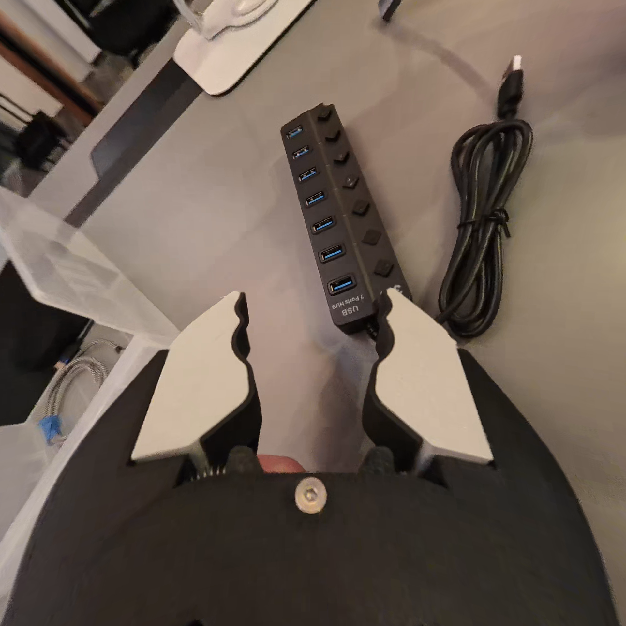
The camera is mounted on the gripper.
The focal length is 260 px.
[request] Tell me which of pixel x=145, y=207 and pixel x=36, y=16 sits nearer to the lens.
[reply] The closer one is pixel x=145, y=207.
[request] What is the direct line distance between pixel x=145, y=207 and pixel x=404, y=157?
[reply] Roughly 27.0 cm in a straight line.
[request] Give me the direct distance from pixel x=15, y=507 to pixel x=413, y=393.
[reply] I get 33.2 cm.
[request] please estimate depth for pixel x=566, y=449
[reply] Close to 11.7 cm.
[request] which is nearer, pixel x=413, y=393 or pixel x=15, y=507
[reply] The closer one is pixel x=413, y=393.
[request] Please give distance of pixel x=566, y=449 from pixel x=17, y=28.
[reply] Around 289.1 cm.
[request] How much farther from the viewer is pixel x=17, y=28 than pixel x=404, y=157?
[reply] About 135.1 cm further away.
